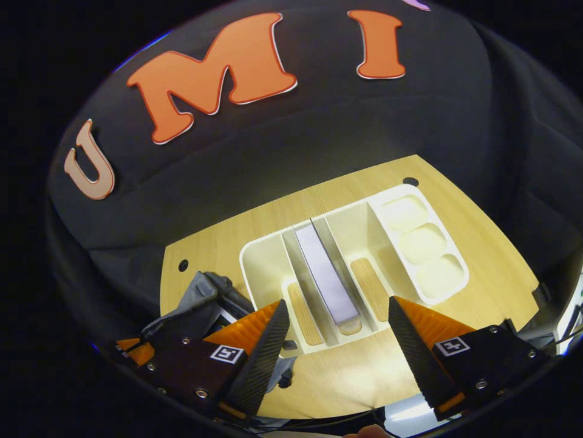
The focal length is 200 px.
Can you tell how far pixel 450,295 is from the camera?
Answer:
I'd estimate 0.199 m.
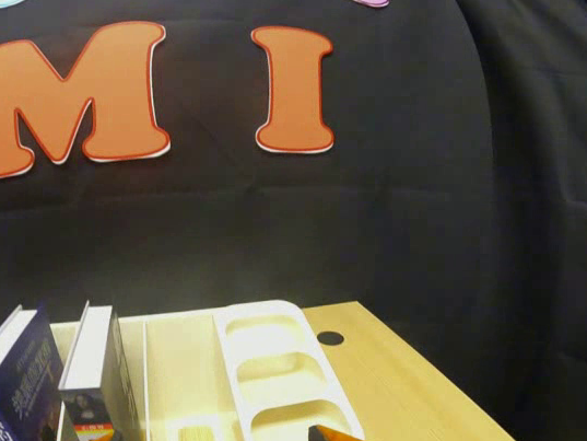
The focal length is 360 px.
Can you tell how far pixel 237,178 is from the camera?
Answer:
I'd estimate 0.620 m.
